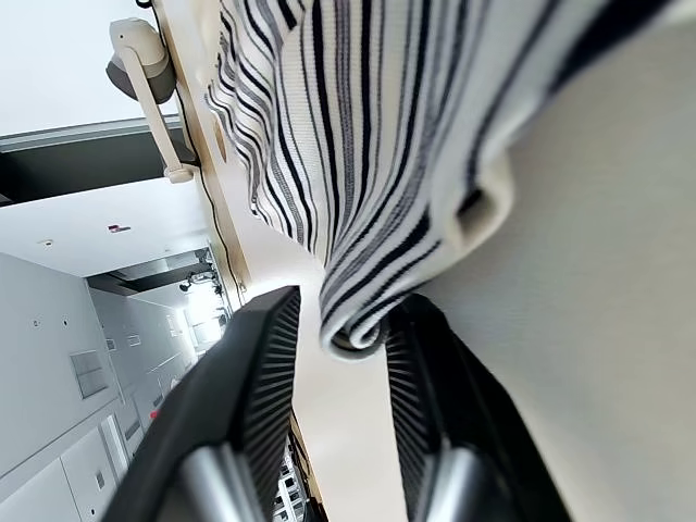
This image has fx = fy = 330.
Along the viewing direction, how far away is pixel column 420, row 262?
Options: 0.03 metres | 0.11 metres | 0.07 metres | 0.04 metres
0.07 metres
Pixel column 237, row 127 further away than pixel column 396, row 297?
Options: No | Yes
Yes
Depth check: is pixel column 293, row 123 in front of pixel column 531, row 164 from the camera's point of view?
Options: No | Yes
No
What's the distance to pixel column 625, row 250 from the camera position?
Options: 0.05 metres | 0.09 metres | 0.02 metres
0.05 metres
